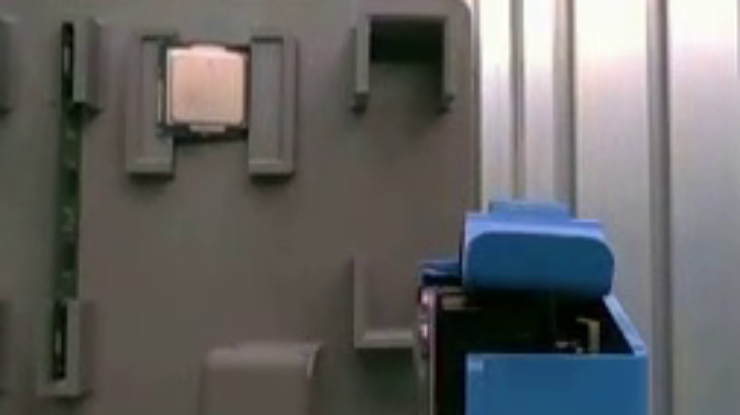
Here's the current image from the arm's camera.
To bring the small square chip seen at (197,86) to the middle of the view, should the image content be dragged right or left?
right
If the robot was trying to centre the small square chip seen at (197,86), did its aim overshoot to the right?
yes
